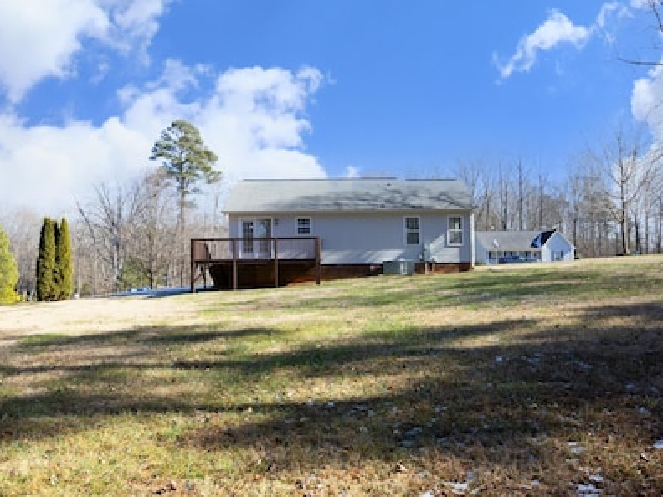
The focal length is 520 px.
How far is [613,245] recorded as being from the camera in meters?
55.6

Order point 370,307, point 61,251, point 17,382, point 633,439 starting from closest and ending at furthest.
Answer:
point 633,439, point 17,382, point 370,307, point 61,251

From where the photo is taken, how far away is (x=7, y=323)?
12.5m

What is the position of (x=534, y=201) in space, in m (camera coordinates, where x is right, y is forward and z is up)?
(22.78, 56.63, 5.25)

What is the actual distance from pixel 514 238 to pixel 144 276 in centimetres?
3574

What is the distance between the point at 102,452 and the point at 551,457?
3248mm

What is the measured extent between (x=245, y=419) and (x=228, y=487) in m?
1.26

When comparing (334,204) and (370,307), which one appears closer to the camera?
(370,307)

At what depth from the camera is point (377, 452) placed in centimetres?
375

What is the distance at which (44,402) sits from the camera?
5.35 m

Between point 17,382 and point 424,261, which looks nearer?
point 17,382

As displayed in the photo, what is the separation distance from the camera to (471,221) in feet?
72.0

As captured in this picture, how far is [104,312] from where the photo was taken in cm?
1444

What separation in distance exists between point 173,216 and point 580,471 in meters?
35.1

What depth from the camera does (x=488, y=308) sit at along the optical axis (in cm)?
978

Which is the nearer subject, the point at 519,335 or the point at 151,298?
the point at 519,335

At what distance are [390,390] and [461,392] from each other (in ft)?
2.26

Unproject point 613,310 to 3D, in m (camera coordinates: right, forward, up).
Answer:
(4.63, 8.32, -1.01)

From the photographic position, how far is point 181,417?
15.6 ft

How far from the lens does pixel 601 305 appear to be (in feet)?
29.4

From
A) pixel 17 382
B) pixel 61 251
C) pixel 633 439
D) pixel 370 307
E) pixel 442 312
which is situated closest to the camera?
pixel 633 439

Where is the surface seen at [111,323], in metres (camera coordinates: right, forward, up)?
(-4.74, 11.41, -1.62)

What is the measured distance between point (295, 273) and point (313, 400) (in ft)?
54.0
